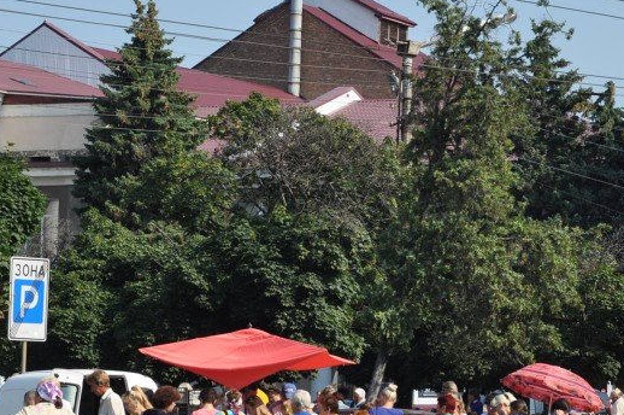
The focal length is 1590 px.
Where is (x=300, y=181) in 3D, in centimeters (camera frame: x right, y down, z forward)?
(-36, -81, 4979)

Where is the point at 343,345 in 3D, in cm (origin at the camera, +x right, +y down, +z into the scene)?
(69, 296, 3416)

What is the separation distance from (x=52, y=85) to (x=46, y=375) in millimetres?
55954

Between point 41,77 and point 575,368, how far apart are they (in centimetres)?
3881

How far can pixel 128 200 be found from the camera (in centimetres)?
5483

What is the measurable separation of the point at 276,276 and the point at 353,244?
365 centimetres

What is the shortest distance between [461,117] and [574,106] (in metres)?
28.2

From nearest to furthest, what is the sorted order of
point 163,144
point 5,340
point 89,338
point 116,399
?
1. point 116,399
2. point 5,340
3. point 89,338
4. point 163,144

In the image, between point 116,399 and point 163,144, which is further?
point 163,144

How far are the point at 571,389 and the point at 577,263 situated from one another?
1911cm

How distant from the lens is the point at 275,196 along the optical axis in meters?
50.2

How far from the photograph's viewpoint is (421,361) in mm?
45735

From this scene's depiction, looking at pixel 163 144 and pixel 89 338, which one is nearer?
pixel 89 338

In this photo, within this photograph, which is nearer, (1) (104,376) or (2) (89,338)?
(1) (104,376)

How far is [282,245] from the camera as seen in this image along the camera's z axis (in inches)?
1353

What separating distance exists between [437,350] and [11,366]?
1083 centimetres

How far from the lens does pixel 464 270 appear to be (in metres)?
38.4

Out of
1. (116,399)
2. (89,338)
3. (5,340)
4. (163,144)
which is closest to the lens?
(116,399)

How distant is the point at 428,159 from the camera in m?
40.4

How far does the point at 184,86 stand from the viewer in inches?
3038

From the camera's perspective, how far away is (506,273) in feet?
127

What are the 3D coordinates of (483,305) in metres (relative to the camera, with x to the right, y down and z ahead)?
(4.16, 2.38, 38.71)

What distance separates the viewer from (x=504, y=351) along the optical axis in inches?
1569
